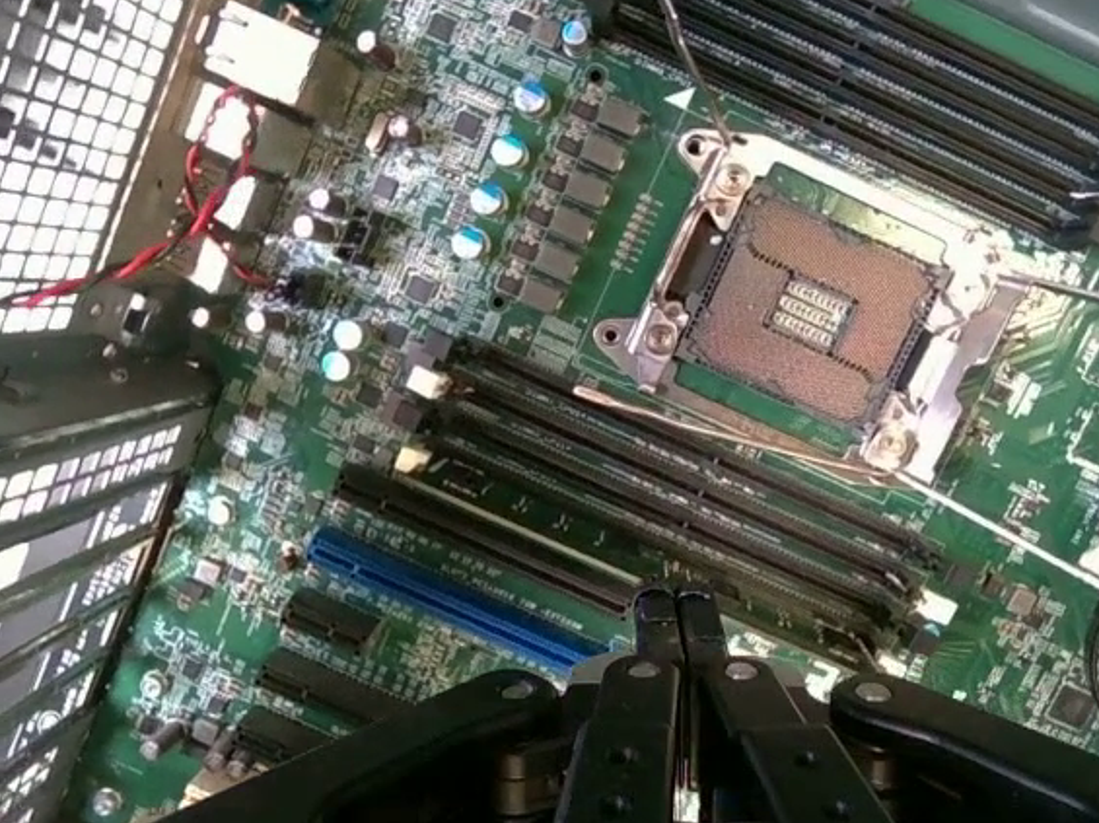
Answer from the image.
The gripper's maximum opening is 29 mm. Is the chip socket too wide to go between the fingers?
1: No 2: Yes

2

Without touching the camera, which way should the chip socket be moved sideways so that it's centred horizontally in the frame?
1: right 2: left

2

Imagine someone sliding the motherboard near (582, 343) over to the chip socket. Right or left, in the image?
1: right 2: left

1

